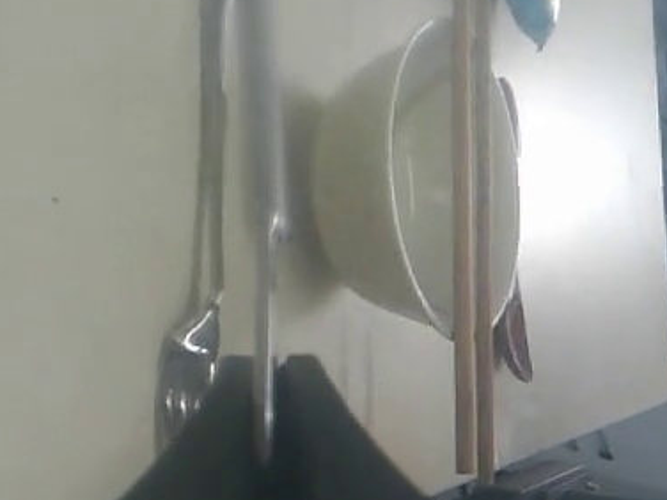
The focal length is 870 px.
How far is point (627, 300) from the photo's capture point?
0.780 meters

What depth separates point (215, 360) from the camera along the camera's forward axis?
0.295m

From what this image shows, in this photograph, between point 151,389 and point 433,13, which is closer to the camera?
point 151,389

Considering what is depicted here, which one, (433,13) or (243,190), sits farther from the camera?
(433,13)

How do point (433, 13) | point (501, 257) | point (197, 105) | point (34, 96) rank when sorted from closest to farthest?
point (34, 96) < point (197, 105) < point (501, 257) < point (433, 13)

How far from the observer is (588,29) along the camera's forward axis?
735 mm

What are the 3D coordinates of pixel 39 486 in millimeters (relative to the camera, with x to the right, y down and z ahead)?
(-78, 63, 233)

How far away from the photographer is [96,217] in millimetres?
253

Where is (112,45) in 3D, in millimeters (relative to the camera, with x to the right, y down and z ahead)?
(-68, -63, 262)

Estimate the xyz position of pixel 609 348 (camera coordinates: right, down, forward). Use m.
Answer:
(0.219, 0.078, 0.723)

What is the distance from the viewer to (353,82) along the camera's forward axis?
32.7cm

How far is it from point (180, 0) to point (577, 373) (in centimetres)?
45.3

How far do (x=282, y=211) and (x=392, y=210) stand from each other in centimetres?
5.8

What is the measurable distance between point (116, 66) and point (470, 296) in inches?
6.11

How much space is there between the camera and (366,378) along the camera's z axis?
386 millimetres

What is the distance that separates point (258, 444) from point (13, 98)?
0.556 ft

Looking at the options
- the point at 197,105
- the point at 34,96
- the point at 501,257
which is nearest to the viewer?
the point at 34,96

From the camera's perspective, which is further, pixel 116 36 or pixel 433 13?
pixel 433 13

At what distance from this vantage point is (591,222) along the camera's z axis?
70.3cm

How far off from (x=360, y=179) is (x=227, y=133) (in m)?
0.050

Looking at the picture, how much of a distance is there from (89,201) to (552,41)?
1.576ft

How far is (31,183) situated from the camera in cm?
23.4

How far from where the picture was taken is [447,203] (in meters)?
0.419
